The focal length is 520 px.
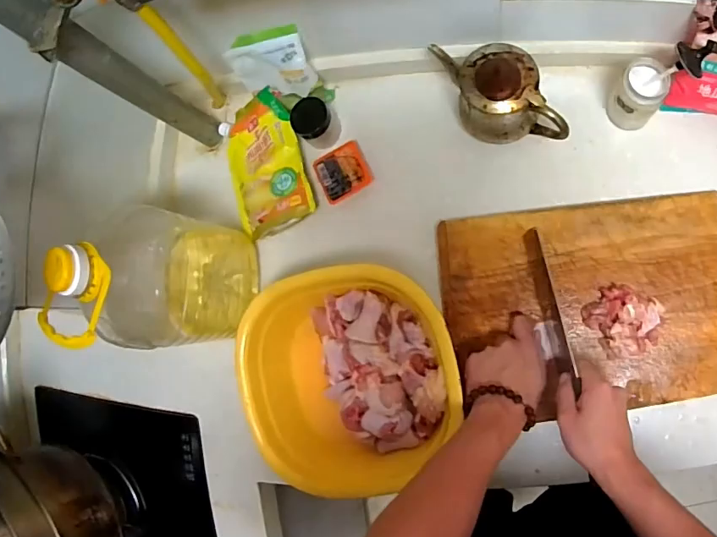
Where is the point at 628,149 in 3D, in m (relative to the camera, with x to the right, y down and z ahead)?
(0.352, -0.160, 0.611)

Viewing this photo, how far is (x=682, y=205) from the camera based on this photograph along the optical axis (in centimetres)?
56.9

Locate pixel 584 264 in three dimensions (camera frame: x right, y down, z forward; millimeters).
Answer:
(281, -4, 609)

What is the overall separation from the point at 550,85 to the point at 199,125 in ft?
1.68

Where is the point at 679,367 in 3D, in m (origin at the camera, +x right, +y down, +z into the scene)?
(0.400, 0.135, 0.564)

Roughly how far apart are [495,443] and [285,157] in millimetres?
464

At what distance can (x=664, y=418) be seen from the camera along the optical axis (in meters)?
0.58

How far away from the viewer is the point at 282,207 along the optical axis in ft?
2.30

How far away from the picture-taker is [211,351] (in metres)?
0.76

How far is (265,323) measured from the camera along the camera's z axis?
64.9cm

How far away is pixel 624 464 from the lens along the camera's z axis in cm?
43.0

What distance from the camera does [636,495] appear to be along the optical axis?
0.40 meters

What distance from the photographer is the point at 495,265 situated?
0.63 meters

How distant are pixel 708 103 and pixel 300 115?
1.822 feet

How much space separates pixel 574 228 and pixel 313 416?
425mm

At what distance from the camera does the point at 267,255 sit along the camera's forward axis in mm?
747
